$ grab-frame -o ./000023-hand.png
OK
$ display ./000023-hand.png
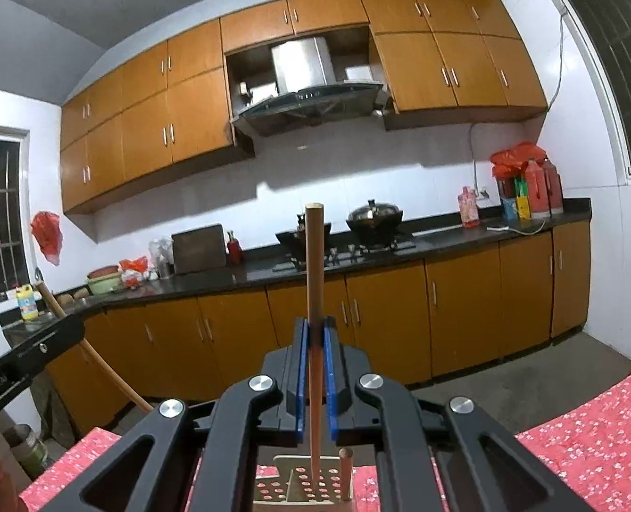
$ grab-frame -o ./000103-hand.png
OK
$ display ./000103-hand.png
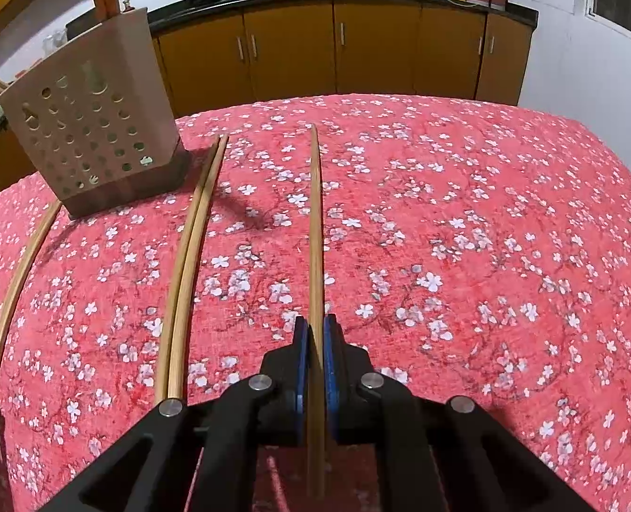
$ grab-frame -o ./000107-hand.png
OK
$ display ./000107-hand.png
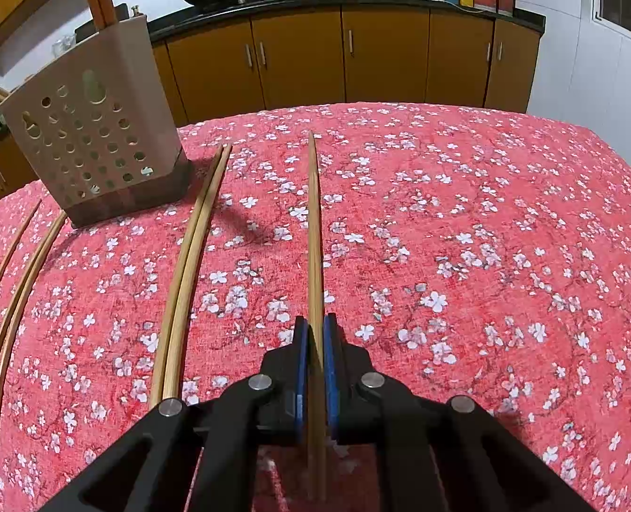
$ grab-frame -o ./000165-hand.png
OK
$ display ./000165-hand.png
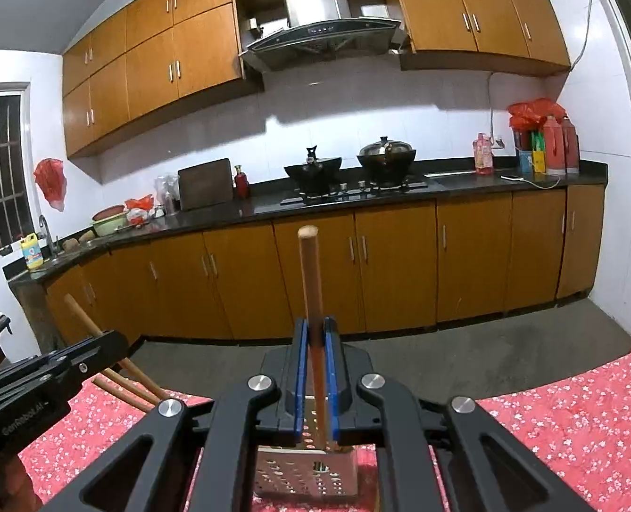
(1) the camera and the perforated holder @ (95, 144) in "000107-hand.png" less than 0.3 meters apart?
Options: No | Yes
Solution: Yes
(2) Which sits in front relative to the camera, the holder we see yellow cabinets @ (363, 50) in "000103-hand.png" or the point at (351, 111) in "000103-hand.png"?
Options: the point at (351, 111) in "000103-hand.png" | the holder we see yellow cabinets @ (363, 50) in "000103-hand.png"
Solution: the point at (351, 111) in "000103-hand.png"
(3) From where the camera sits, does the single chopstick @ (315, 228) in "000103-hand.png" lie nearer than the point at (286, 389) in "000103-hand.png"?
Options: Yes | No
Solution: No
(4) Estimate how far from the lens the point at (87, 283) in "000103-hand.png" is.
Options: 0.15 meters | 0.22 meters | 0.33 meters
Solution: 0.15 meters
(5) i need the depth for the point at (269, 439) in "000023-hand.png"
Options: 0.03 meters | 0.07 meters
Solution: 0.07 meters
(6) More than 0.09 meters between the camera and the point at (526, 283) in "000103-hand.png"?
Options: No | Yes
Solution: Yes
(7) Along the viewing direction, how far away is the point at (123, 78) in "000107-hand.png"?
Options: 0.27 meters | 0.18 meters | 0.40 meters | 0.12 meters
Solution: 0.12 meters
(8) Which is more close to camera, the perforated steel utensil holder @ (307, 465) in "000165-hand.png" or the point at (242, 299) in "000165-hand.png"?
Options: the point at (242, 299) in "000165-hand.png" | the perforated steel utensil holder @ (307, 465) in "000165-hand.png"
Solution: the perforated steel utensil holder @ (307, 465) in "000165-hand.png"
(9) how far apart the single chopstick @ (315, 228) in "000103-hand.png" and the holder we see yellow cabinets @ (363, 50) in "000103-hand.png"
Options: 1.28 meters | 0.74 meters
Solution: 1.28 meters
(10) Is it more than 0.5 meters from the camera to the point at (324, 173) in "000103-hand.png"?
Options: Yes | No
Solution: No
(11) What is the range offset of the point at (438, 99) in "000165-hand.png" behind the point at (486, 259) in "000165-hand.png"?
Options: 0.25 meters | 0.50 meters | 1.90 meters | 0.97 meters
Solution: 0.25 meters
